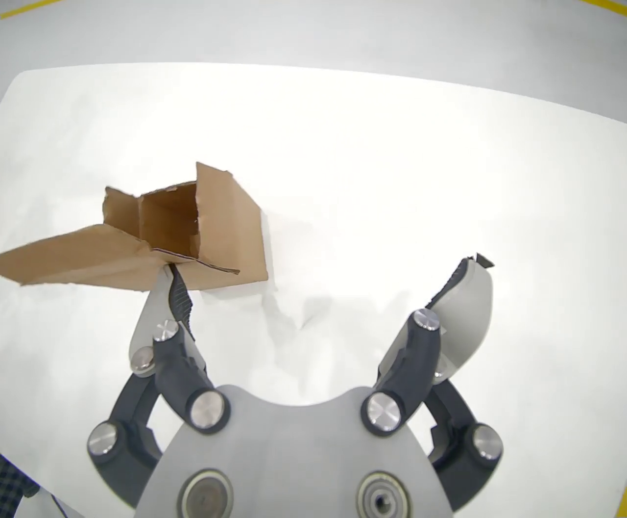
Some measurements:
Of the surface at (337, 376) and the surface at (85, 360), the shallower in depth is the surface at (337, 376).
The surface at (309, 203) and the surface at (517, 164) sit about twenty-two centimetres from each other.
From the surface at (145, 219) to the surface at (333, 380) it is twenty-two centimetres.
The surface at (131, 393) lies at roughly seven centimetres from the camera.
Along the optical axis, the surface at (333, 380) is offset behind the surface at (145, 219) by three centimetres.
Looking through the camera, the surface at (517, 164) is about twenty-three centimetres away.
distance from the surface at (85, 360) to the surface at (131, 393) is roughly twenty-eight centimetres
